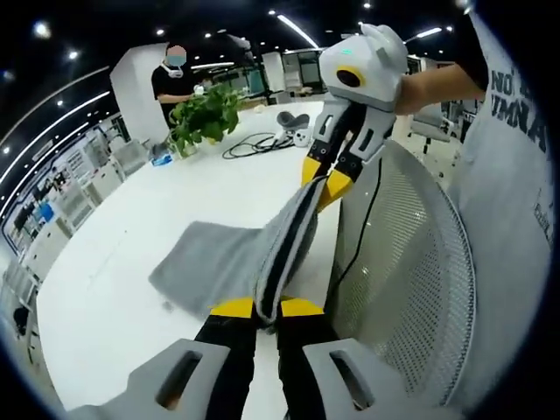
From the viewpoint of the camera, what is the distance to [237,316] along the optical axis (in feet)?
0.272

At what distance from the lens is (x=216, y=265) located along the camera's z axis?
32.3 cm

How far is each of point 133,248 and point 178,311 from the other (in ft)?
0.900

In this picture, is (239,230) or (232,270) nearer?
(232,270)

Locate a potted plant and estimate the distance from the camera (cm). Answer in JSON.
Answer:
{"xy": [206, 114], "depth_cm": 64.0}

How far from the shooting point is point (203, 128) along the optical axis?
665 millimetres

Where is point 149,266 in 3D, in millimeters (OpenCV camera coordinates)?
(-286, 122, 341)

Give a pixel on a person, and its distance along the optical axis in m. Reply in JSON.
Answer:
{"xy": [179, 79], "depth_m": 1.197}

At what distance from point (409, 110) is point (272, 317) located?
10.27 inches

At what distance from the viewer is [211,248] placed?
358 mm

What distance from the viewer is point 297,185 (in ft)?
1.546

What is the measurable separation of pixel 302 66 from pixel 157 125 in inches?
195.31

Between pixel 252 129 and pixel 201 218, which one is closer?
pixel 201 218

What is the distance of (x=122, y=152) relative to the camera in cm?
193.6

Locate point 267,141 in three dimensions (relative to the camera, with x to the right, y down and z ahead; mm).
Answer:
(-32, -311, 764)

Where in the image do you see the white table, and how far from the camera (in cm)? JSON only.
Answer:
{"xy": [131, 219], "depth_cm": 51.4}

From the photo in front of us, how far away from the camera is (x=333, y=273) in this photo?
27.7 cm

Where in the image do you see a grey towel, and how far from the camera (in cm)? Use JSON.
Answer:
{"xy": [229, 256], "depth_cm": 33.4}

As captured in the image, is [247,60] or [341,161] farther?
[247,60]

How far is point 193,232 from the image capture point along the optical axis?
40.2cm

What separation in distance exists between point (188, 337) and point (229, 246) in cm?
19.2
